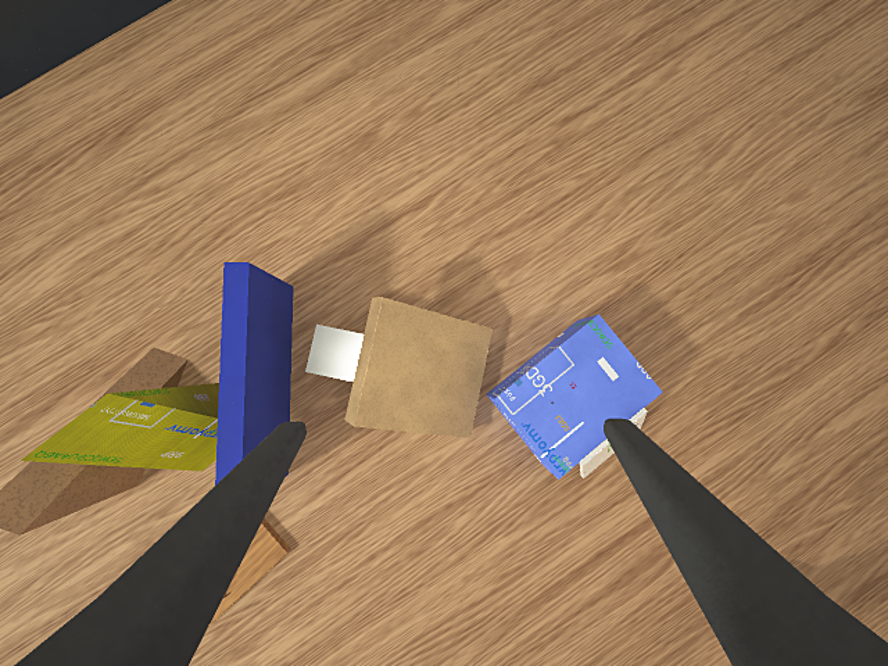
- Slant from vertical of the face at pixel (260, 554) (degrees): 90°
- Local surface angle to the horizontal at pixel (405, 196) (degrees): 0°
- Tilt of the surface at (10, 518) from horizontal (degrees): 42°
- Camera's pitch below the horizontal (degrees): 86°
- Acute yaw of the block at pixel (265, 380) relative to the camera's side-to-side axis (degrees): 90°
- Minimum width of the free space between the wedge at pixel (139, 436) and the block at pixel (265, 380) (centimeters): 1.3 centimeters
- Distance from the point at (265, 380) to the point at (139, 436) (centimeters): 10.7 centimeters
